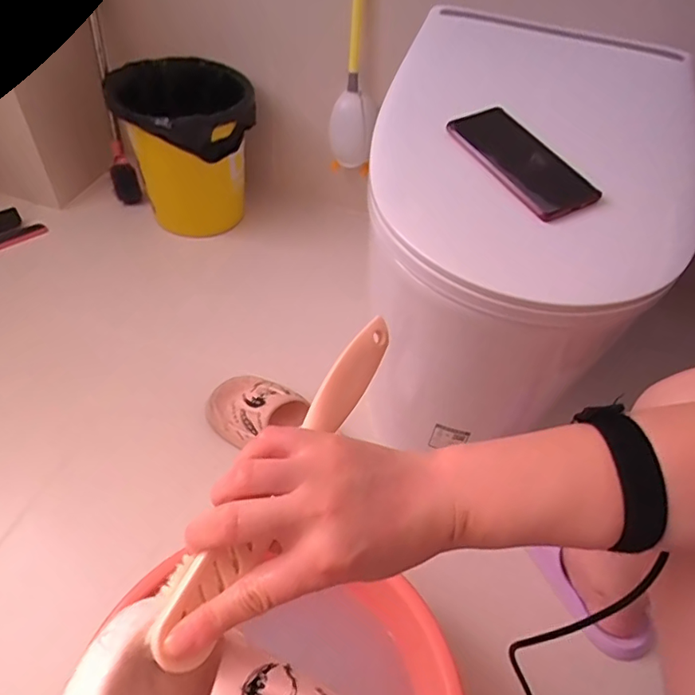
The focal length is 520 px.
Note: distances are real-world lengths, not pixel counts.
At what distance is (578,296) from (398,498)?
2.739ft

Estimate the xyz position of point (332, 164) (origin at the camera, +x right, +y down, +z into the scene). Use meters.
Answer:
(-0.035, -0.437, 1.236)

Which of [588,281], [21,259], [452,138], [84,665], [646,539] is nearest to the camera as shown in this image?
[84,665]

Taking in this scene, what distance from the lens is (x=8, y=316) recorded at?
1028mm

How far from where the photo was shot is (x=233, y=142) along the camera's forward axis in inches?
39.07

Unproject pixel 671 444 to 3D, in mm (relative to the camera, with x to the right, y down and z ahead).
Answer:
(183, 55, 292)

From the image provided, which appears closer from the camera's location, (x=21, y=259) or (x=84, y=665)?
(x=84, y=665)

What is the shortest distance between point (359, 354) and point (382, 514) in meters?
0.104

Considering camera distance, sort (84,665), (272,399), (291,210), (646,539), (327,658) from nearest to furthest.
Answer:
1. (84,665)
2. (646,539)
3. (327,658)
4. (272,399)
5. (291,210)

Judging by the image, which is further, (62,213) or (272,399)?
(62,213)

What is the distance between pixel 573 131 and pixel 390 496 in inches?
23.28

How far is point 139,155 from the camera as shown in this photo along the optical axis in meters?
1.034

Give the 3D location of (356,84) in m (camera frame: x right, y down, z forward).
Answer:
(0.018, -0.510, 1.000)

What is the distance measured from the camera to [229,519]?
245 mm

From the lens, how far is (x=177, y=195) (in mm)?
1092

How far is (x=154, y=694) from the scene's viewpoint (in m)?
0.258

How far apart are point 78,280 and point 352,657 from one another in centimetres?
88.8

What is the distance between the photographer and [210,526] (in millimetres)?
249

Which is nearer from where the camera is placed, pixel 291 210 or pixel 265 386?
pixel 265 386

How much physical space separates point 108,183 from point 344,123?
0.557 metres

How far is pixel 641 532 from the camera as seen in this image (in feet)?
0.925

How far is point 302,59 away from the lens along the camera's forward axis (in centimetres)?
109.9

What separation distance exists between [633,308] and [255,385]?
54.0cm
